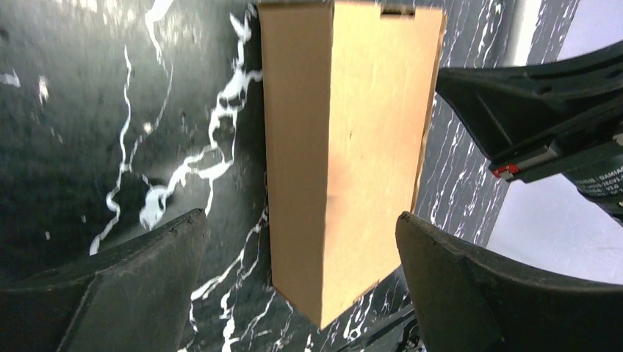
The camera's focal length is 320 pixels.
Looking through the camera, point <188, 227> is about 12 centimeters away.
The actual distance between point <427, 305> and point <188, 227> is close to 9 centimeters.
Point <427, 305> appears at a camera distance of 11 centimeters.
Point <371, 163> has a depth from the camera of 17 centimeters.
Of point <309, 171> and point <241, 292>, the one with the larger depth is point <241, 292>.
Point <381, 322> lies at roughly 41 centimeters from the camera.
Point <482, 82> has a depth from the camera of 22 centimeters.
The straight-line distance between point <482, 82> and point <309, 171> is 15 centimeters.
